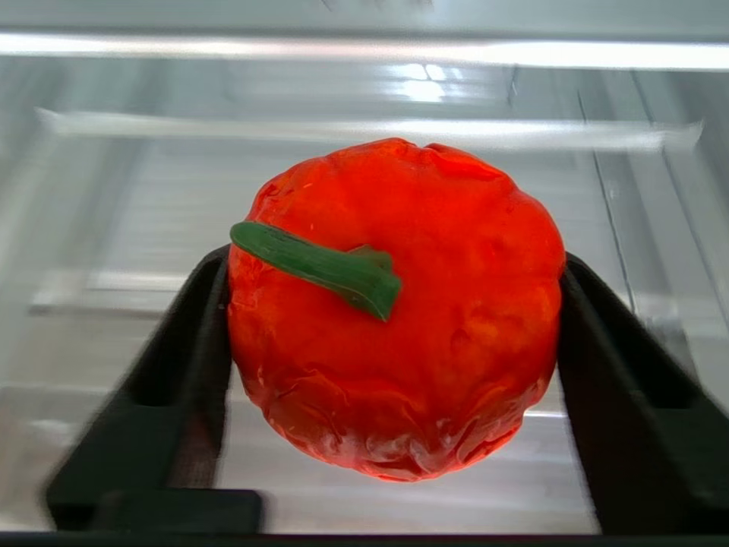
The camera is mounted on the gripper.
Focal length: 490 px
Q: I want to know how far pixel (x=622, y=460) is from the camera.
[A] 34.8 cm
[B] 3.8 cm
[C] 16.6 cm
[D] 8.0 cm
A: [D] 8.0 cm
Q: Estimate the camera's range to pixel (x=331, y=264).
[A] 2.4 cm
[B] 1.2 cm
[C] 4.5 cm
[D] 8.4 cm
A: [D] 8.4 cm
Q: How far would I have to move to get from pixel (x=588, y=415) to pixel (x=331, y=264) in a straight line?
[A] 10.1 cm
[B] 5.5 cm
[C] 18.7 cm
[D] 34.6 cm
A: [B] 5.5 cm
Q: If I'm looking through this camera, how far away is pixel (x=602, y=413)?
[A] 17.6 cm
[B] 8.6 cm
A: [B] 8.6 cm
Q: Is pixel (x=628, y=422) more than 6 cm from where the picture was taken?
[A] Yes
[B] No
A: [A] Yes
